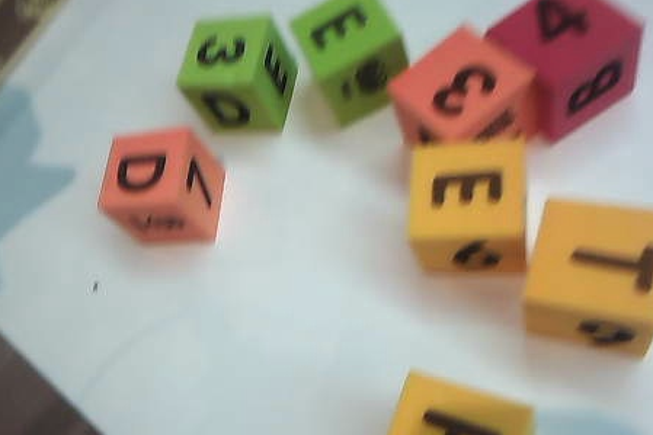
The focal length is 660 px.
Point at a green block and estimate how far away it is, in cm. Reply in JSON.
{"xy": [349, 40], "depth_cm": 36.3}
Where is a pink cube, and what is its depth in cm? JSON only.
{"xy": [579, 41], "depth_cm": 31.3}
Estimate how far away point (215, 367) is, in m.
0.371
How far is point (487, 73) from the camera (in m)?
0.323
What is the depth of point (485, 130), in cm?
32.5
